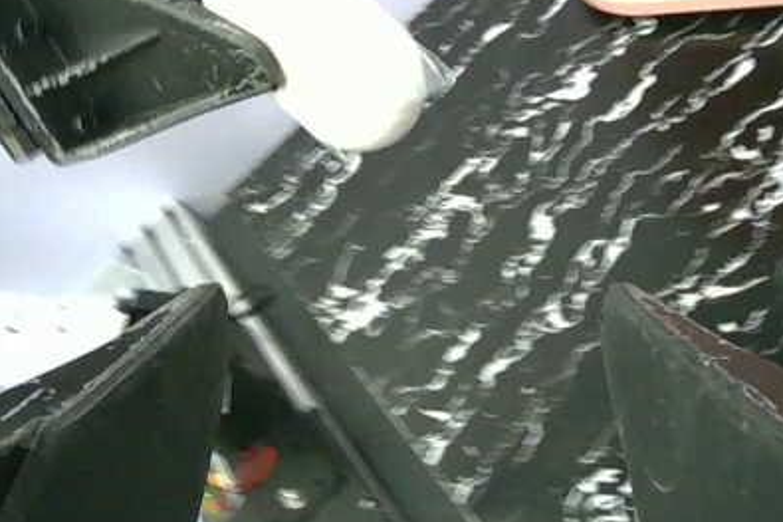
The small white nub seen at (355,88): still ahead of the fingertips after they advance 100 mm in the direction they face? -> nope
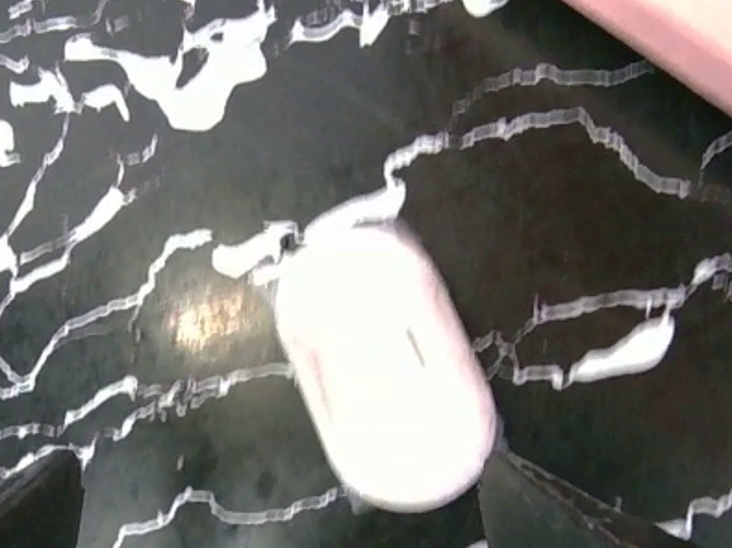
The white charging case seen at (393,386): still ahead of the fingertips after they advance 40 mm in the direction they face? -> nope
